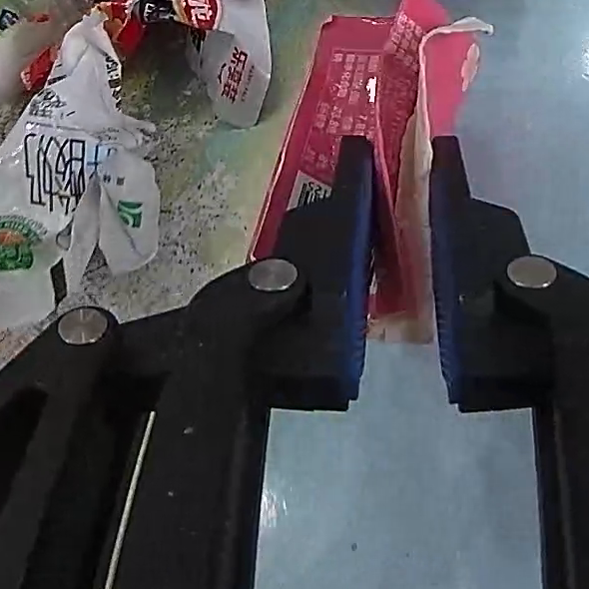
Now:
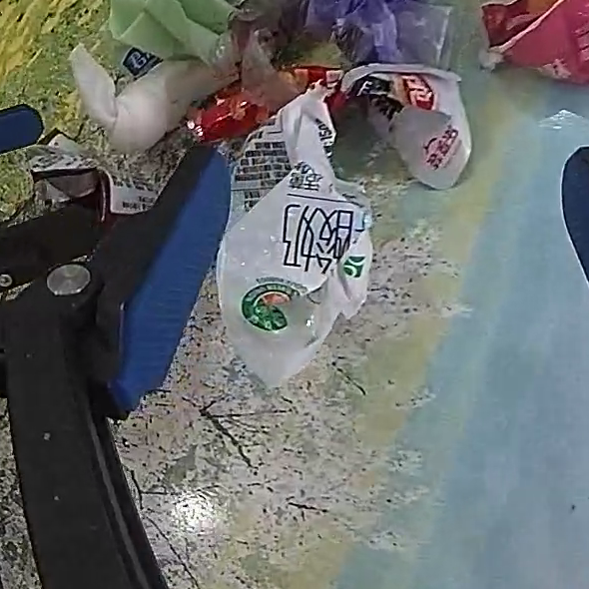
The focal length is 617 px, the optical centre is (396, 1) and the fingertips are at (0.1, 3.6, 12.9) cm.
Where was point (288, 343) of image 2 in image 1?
[25, 284]
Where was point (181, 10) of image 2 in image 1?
out of view
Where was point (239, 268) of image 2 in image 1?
out of view
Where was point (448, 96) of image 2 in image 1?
[248, 16]
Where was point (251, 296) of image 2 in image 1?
out of view
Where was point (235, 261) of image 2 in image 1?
out of view
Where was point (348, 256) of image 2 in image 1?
[115, 199]
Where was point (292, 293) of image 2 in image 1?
[28, 232]
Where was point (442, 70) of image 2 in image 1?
out of view
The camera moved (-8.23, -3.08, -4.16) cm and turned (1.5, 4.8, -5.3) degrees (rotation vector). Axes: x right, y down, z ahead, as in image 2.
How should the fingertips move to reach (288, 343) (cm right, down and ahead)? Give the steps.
In image 1: (25, 284)
Lens distortion: too large to triangulate
Depth ~ 15.4 cm
Right of the camera ~ -3.1 cm
Down from the camera ~ 9.7 cm
Offset = (right, down, depth) - fingertips = (-3.1, 9.7, 15.4) - (0.1, 3.6, 12.9) = (-3.2, 6.1, 2.5) cm
Between the fingers? no
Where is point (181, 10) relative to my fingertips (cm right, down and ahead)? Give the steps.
In image 1: out of view, so can't triangulate
Depth ~ 24.7 cm
Right of the camera ~ -9.0 cm
Down from the camera ~ 0.4 cm
Offset = (right, down, depth) - fingertips = (-9.0, 0.4, 24.7) - (0.1, 3.6, 12.9) = (-9.1, -3.2, 11.8) cm
Between the fingers? no
